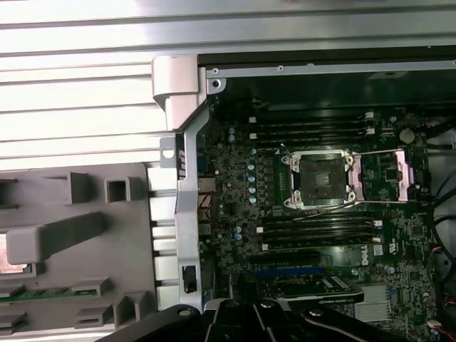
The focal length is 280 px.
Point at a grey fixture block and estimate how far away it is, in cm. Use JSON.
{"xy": [30, 245], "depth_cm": 23.0}
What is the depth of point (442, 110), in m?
0.385
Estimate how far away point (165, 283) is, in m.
0.376
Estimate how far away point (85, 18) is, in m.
0.382
